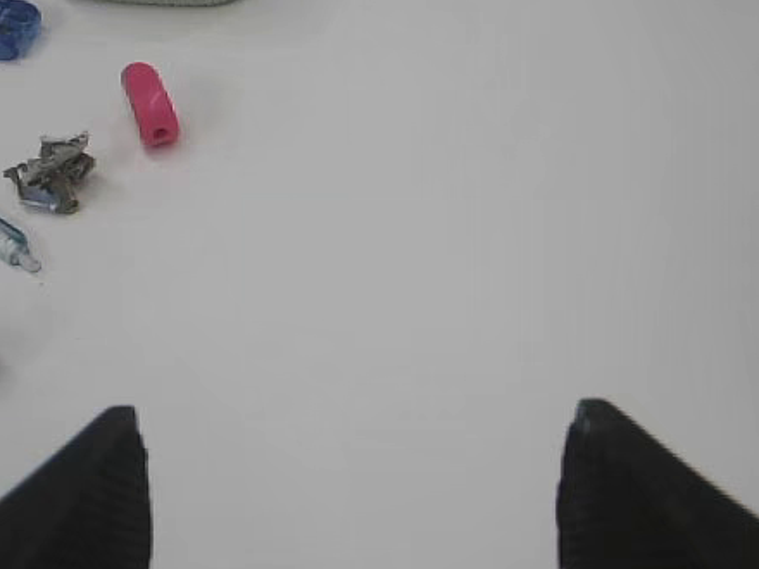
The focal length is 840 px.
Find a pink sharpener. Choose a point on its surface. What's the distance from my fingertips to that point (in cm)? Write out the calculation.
Where the fingertips would meet: pixel (351, 427), depth ≈ 12.1 cm
Pink sharpener: pixel (149, 106), depth ≈ 42.4 cm
Ahead = object depth - fingertip depth = 42.4 - 12.1 = 30.3 cm
Right of the fingertips ≈ -10.4 cm
Down from the fingertips ≈ -9.7 cm
Distance = √(ahead² + right² + down²) = √(30.3² + (-10.4)² + (-9.7)²) = 33.5 cm
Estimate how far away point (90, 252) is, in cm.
40.7
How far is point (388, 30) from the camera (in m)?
0.510
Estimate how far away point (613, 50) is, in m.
0.500
